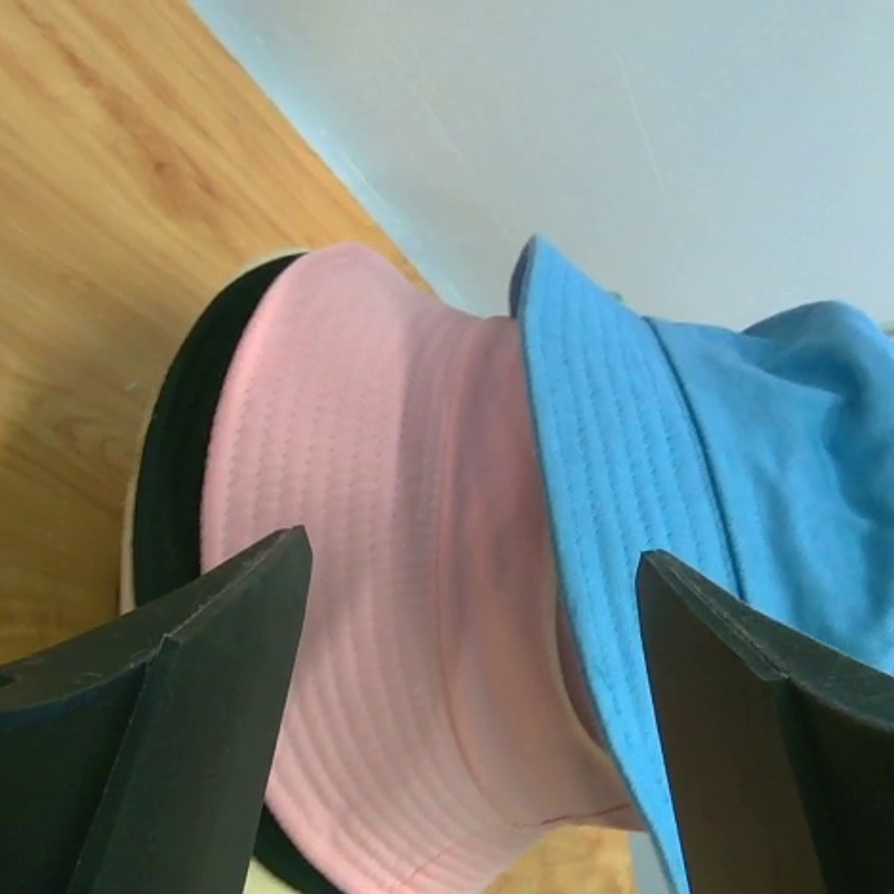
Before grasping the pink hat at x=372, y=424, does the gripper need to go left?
yep
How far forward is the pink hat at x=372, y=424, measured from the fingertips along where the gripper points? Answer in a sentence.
Along where the gripper points, the separation between its tips and the pink hat at x=372, y=424 is 63 mm.
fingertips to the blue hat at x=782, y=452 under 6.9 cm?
nope
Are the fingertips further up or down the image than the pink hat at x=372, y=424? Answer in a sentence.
The fingertips are further down in the image.
